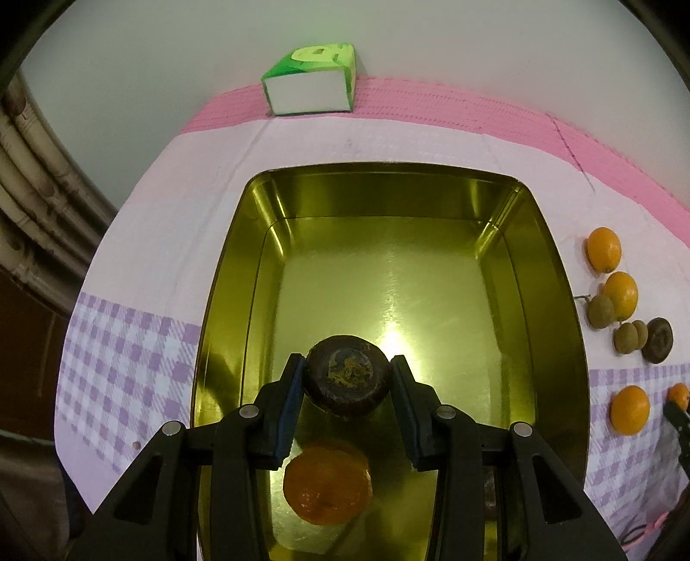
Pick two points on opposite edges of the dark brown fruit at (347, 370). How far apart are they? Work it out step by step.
True size: about 3.4 cm
Opposite edges: (341, 416), (352, 335)
Size in pixels = sqrt((352 - 341)^2 + (416 - 335)^2) = 82 px
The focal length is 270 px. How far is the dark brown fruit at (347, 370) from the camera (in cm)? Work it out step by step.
Depth = focal length * true size / size in pixels = 270 * 3.4 / 82 = 11.2 cm
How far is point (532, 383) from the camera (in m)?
0.13
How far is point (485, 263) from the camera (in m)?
0.16
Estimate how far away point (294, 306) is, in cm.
15.6
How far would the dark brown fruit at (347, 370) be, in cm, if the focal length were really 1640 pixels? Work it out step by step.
Depth = focal length * true size / size in pixels = 1640 * 3.4 / 82 = 68.0 cm
